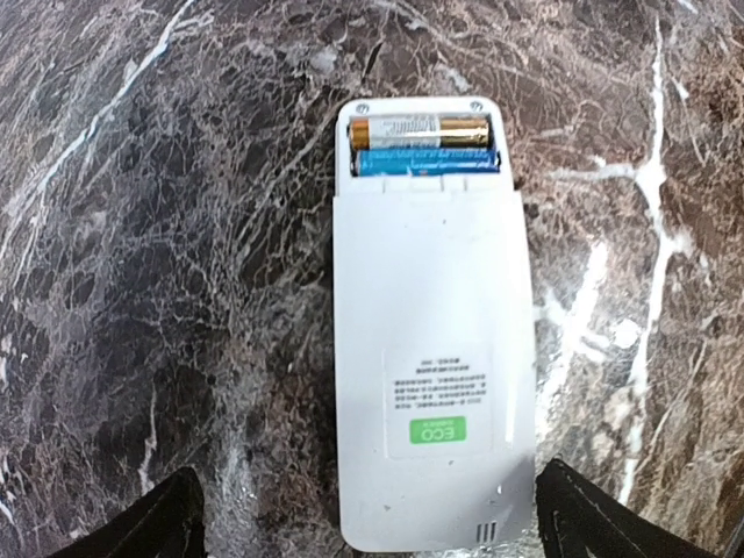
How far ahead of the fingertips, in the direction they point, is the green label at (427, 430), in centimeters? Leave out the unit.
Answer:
1.1
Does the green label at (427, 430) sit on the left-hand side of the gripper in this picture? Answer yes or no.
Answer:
no
